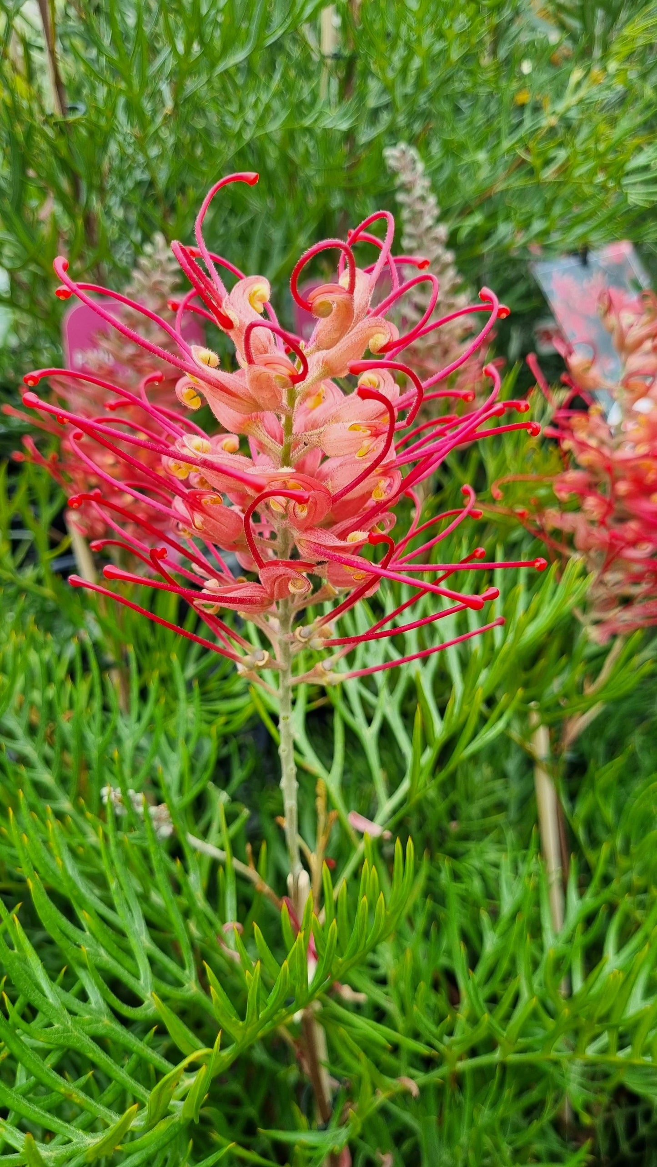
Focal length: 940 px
- How much further from the lens than the woody stem @ (x=288, y=740) is the plastic plant tag @ (x=585, y=294)?
- 20 centimeters
- How far does the camera sit from the point at (x=355, y=920)?
- 24 centimeters
- What distance separates the point at (x=77, y=155) from the camera?
- 42 centimeters
- Kindly provide the distance between the plastic plant tag @ (x=585, y=294) and the point at (x=630, y=463).
- 13 centimeters
- Estimate depth: the point at (x=630, y=463).
- 37 centimeters
- i need the depth for the point at (x=318, y=945)
- 24 centimeters
- In three-dimensional space, how far apart are the point at (x=77, y=155) and the woody stem @ (x=288, y=740)?
- 30 centimeters
- Work out how far the point at (x=355, y=920) is from the point at (x=318, y=945).
- 1 centimeter
